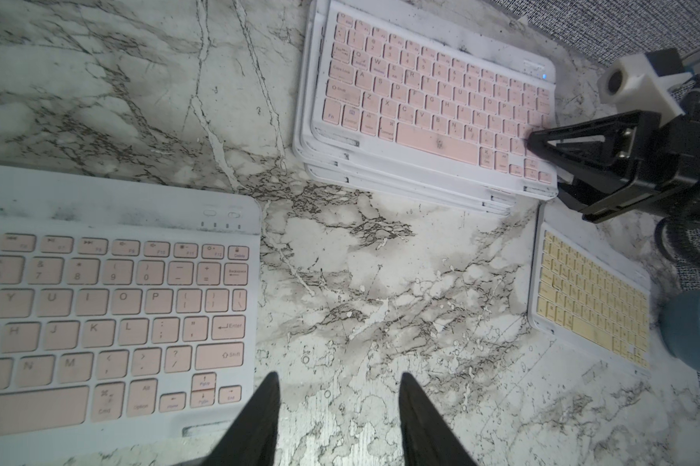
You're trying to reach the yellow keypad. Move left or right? Right.
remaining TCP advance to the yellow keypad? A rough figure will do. 8 inches.
